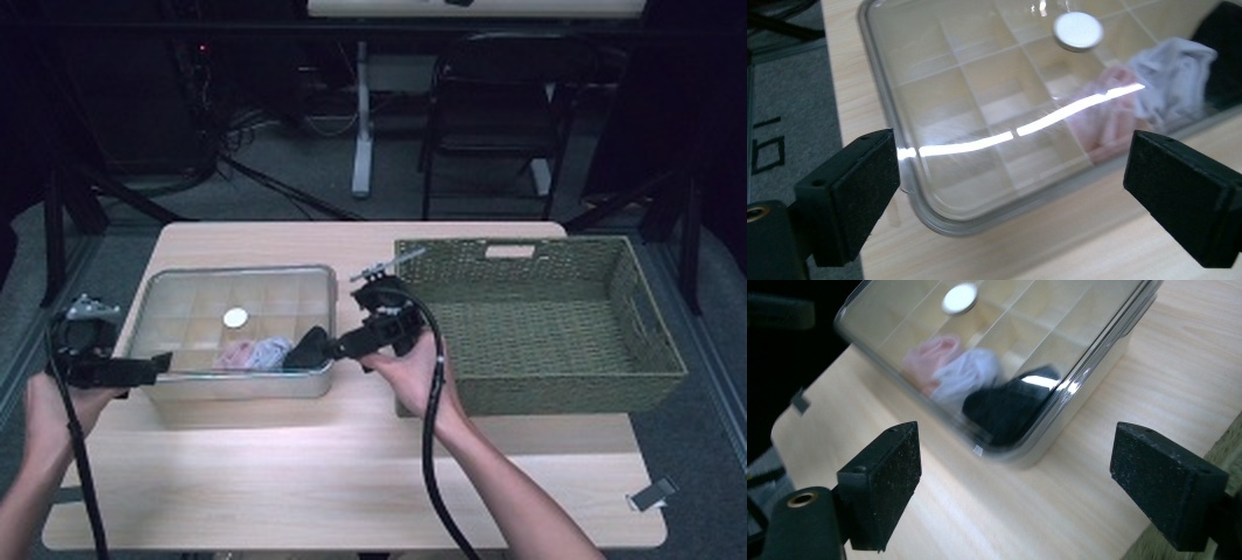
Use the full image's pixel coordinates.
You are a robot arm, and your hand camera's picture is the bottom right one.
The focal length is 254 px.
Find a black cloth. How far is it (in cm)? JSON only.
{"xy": [1010, 411], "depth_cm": 18.6}
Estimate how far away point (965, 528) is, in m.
0.242
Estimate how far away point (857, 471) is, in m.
0.065
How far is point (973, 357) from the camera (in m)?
0.227
